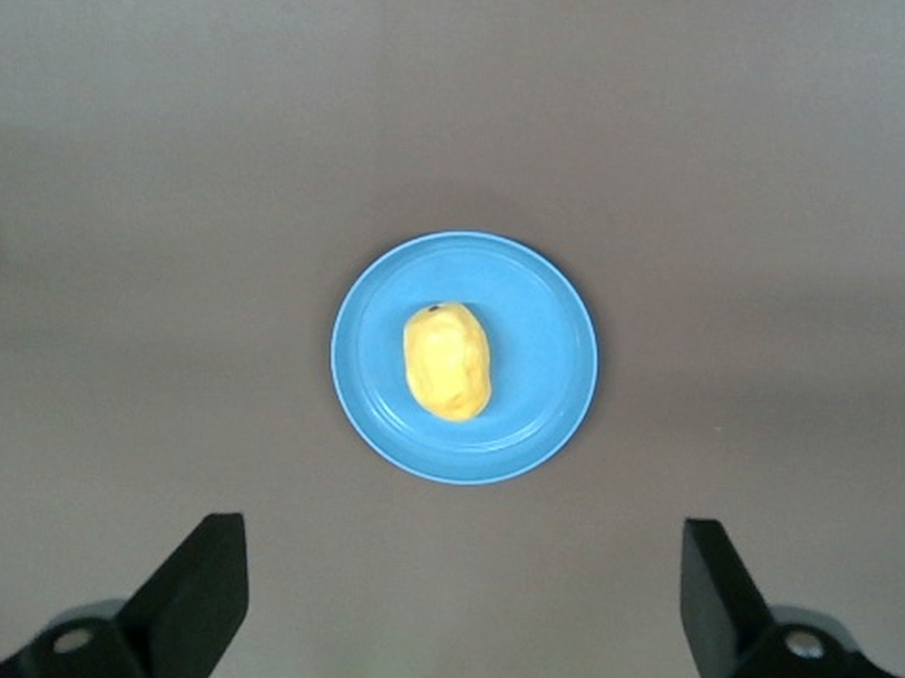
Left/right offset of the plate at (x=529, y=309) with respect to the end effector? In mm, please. 22 mm right
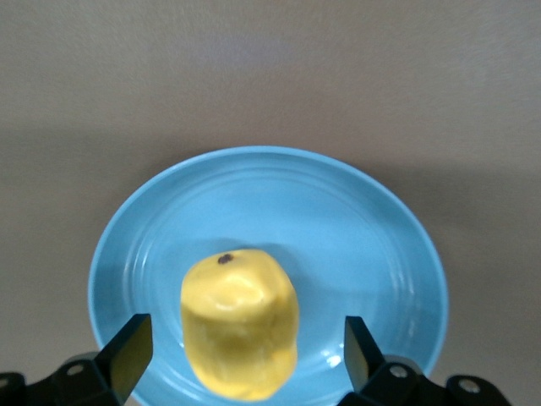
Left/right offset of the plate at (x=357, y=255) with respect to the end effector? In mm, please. 60 mm right
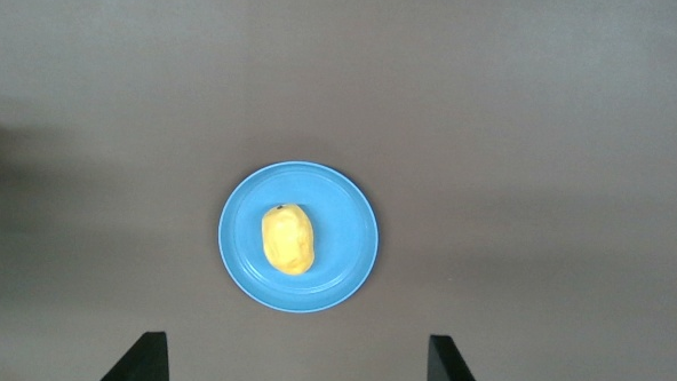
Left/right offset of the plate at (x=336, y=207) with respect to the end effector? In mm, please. 22 mm right
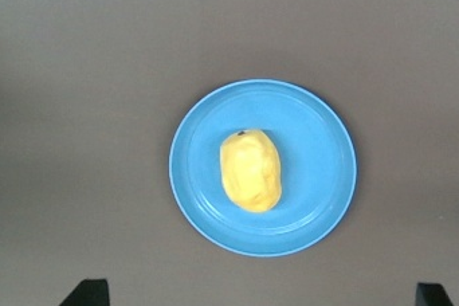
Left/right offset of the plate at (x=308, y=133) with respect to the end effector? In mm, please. 22 mm right
